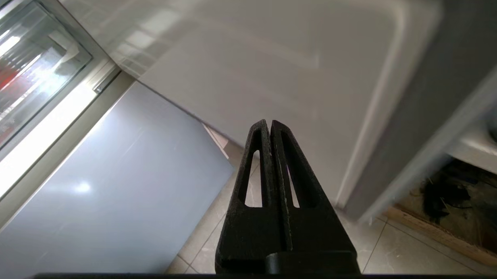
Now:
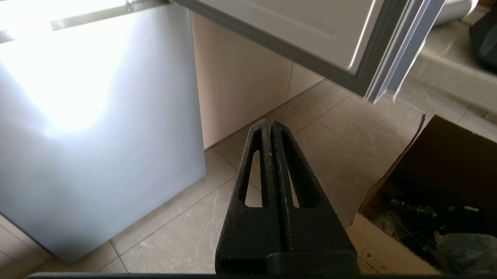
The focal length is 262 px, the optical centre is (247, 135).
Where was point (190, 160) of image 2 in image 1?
[216, 172]
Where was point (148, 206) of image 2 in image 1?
[197, 220]
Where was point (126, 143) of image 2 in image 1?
[158, 196]
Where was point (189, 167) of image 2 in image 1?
[218, 176]
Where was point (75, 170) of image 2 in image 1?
[128, 236]
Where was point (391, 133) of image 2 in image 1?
hidden
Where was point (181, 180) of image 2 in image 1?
[215, 189]
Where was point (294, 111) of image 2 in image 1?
hidden
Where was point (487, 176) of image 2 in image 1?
out of view
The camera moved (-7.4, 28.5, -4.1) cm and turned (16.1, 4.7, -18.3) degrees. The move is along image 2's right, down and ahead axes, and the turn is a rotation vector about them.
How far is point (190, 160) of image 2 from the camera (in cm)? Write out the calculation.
In image 1: (216, 172)
Lens distortion: small
With the camera's turn undone = (216, 172) rotated by (-16.1, -4.7, 18.3) degrees = (167, 235)
Parallax in y = 235 - 160 = 75 px
Pixels from centre = 235 - 135 = 100 px
Depth = (focal length * move down - pixels from centre * move ahead) / parallax = (262 * 28.5 - 100 * (-4.1)) / 75 = (7467 - (-410)) / 75 = 7877 / 75 = 105.0 cm
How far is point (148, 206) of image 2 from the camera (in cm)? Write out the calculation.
In image 1: (197, 220)
Lens distortion: small
With the camera's turn undone = (197, 220) rotated by (-16.1, -4.7, 18.3) degrees = (125, 286)
Parallax in y = 286 - 206 = 80 px
Pixels from centre = 286 - 135 = 151 px
Depth = (focal length * move down - pixels from centre * move ahead) / parallax = (262 * 28.5 - 151 * (-4.1)) / 80 = (7467 - (-619.1)) / 80 = 8086.1 / 80 = 101.1 cm
